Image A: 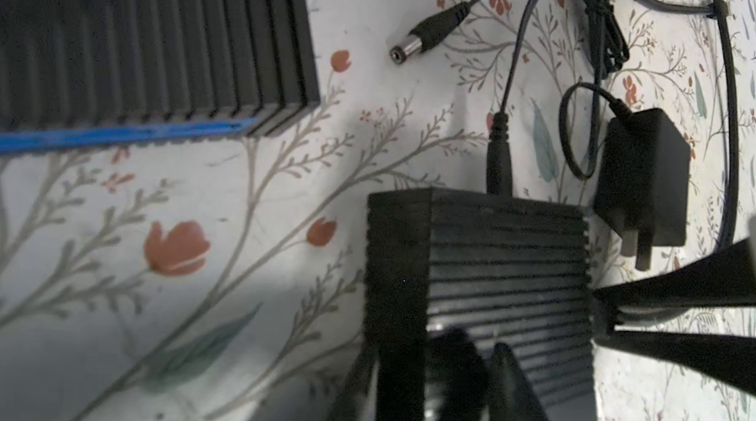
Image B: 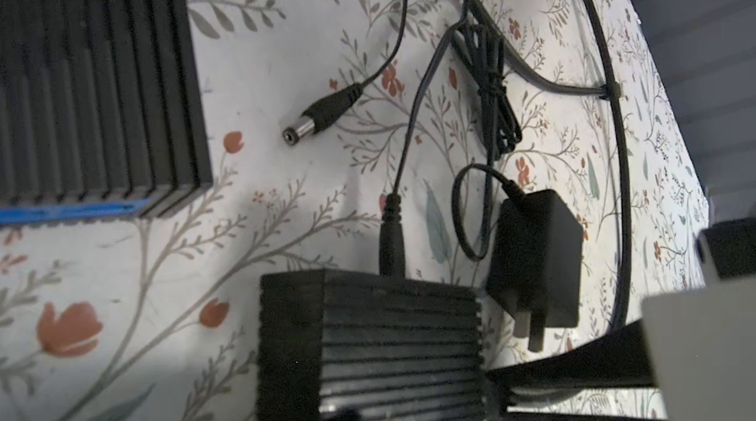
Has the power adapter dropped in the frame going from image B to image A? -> No
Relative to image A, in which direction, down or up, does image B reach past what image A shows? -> Up
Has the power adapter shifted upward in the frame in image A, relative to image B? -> Yes
